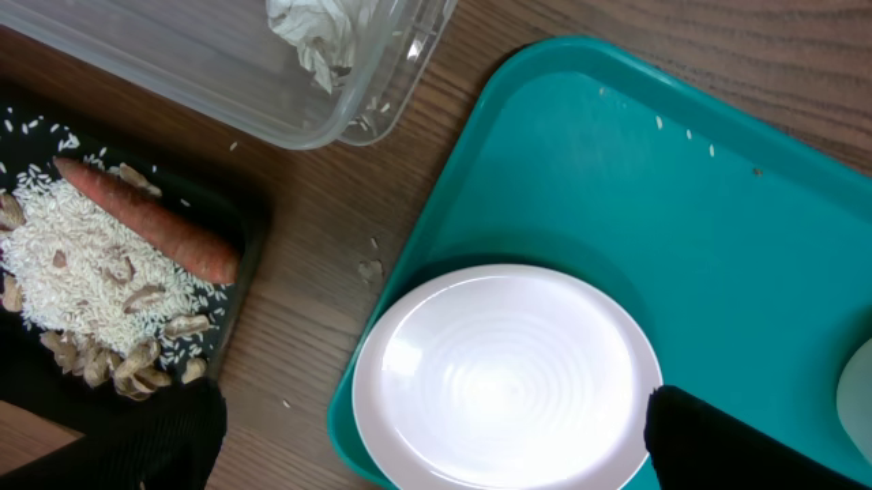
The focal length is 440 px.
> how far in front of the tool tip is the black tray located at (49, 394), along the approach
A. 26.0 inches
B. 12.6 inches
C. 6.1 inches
C
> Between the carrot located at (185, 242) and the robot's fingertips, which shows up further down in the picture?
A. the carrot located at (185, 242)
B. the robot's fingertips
B
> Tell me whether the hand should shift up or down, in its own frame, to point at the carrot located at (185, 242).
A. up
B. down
B
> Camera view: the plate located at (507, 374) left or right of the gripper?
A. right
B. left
A
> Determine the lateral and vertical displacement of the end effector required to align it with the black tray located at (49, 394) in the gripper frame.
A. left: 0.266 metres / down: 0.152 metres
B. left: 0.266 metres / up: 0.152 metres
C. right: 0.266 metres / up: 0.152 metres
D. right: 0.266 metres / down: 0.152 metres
A
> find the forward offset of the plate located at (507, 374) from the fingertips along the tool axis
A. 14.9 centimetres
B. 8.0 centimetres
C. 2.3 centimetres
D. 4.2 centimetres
A
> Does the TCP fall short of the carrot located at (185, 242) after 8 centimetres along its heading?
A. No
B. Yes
B
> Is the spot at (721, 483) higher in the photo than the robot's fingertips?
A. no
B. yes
A
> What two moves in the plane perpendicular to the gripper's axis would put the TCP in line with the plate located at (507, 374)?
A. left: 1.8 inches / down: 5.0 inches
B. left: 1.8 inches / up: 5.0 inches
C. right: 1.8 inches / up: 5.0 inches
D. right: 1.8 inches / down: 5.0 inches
D
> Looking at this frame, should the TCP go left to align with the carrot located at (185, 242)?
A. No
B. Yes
B
